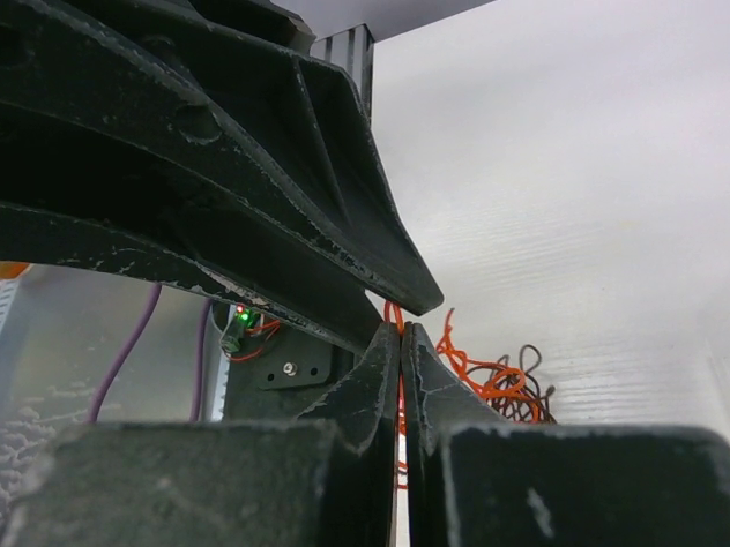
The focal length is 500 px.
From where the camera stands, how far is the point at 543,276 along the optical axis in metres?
0.349

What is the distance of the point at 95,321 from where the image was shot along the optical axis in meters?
0.552

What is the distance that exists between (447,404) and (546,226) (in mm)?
311

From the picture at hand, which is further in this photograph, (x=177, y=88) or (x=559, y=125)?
(x=559, y=125)

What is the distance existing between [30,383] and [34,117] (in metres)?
0.543

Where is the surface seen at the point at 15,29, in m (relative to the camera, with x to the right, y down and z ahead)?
(-0.055, -0.039, 0.084)

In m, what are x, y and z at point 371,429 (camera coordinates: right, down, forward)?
(0.001, 0.022, 0.071)

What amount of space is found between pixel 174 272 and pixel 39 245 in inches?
1.17

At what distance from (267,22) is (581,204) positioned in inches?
11.20

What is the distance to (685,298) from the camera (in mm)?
299

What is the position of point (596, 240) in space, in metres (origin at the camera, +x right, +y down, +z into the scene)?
(0.165, -0.023, 0.341)

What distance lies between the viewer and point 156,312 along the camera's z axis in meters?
0.514

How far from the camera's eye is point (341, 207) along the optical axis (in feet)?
0.435

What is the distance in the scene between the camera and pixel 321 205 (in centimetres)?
12.8

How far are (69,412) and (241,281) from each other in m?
0.467

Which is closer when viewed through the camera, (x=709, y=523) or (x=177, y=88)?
(x=709, y=523)

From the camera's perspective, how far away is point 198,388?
44.3cm

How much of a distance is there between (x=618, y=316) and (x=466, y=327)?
103mm

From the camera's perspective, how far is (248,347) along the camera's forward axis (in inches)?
17.03

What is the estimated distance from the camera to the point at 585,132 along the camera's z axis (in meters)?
0.382

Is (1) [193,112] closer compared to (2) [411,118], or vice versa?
(1) [193,112]

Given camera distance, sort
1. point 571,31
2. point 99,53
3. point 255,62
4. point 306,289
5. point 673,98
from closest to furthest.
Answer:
point 99,53 → point 255,62 → point 306,289 → point 673,98 → point 571,31

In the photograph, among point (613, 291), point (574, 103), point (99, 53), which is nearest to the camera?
point (99, 53)
